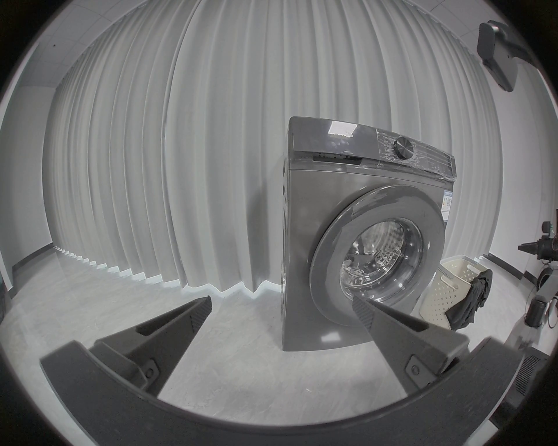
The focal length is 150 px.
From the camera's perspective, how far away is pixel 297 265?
0.400 m

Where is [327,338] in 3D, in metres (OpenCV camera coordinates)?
(0.198, 0.469, 0.502)

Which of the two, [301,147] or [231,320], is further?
[231,320]

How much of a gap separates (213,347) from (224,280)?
405mm

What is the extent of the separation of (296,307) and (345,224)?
308 mm

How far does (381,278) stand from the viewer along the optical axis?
1.660 feet

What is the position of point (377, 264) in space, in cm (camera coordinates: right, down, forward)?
(39.2, 16.9, 52.6)

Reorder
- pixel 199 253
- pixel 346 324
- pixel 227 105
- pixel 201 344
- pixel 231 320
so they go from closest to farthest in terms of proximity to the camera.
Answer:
pixel 346 324, pixel 201 344, pixel 227 105, pixel 231 320, pixel 199 253

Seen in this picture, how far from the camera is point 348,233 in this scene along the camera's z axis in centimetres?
34.7

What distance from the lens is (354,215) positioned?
1.090ft

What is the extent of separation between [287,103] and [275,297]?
110.9 centimetres

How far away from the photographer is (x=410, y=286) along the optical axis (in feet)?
1.319

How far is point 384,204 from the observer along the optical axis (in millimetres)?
329

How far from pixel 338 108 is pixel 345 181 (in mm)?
700

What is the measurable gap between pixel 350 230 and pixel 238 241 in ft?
2.131

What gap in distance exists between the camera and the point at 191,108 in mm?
646

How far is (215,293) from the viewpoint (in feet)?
2.938

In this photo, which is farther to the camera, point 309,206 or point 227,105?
point 227,105

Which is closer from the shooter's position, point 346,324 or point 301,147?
point 301,147

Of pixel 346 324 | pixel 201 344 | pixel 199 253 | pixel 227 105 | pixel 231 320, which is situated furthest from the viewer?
pixel 199 253

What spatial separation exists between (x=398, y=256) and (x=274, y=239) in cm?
62.0

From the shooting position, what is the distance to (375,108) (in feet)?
2.124

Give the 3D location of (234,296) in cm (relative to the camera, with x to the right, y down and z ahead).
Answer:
(-28.4, 47.4, 89.3)
